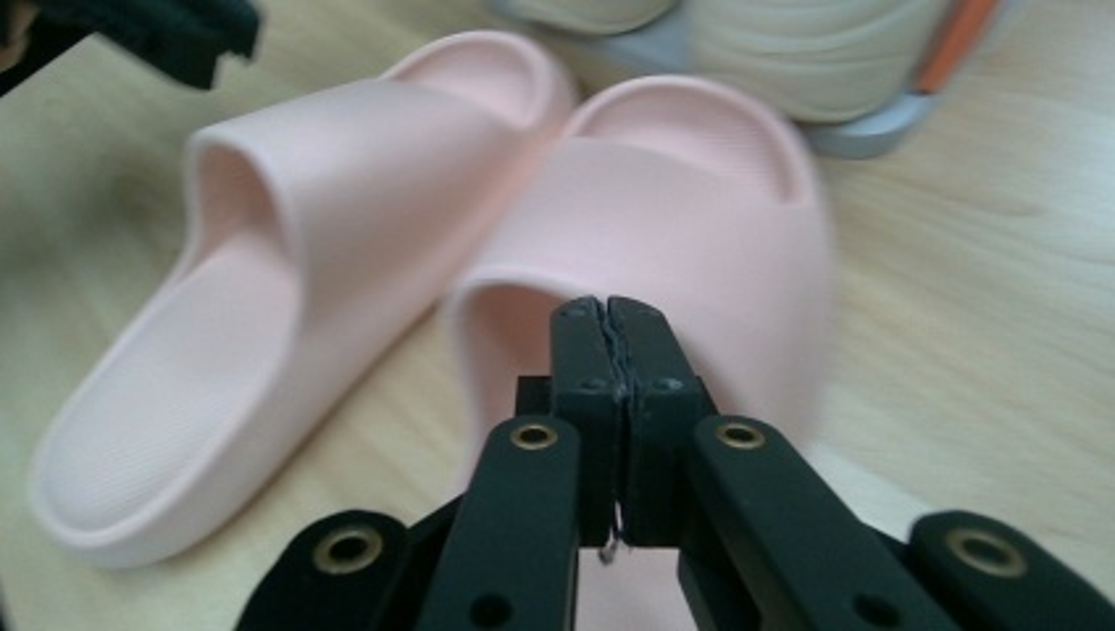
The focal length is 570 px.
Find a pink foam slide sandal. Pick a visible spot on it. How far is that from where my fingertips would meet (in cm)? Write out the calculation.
Where the fingertips would meet: pixel (601, 348), depth ~ 11.2 cm
Pink foam slide sandal: pixel (353, 185), depth ~ 17.7 cm
Forward = object depth - fingertip depth = 17.7 - 11.2 = 6.5 cm
Right of the fingertips ~ -7.2 cm
Down from the fingertips ~ -4.7 cm
Straight-line distance = sqrt(forward**2 + right**2 + down**2) = sqrt(6.5**2 + (-7.2)**2 + (-4.7)**2) = 10.8 cm
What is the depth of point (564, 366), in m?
0.084
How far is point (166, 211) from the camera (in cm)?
30.2
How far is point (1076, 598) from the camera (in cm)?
5.0
